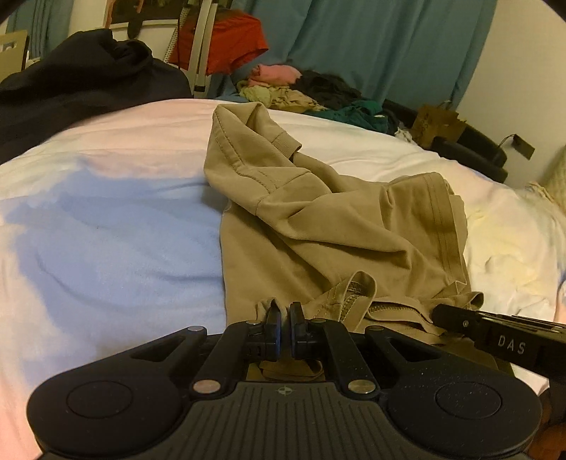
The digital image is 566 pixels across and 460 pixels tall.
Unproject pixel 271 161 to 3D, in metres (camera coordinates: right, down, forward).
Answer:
(-0.010, -0.062, 0.190)

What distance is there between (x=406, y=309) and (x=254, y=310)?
10.2 centimetres

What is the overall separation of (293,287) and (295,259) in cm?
2.0

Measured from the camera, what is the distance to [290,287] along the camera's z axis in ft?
0.517

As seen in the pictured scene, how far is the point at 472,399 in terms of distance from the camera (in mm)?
43

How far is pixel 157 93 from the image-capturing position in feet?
1.032

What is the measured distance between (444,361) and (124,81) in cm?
42.5

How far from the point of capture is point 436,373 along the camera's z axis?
0.056 meters

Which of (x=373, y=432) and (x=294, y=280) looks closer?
(x=373, y=432)

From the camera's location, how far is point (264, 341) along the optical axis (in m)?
0.094

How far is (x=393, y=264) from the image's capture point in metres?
0.177

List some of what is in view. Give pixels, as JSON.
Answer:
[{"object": "bed", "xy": [106, 226]}]

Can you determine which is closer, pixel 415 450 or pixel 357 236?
pixel 415 450

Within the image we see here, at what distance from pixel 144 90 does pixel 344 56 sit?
1.150m

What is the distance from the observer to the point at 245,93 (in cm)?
91.1

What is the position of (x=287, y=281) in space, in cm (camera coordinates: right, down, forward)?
(0.1, 2.3, 15.8)

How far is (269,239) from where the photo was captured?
0.565 ft

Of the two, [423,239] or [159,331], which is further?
[423,239]
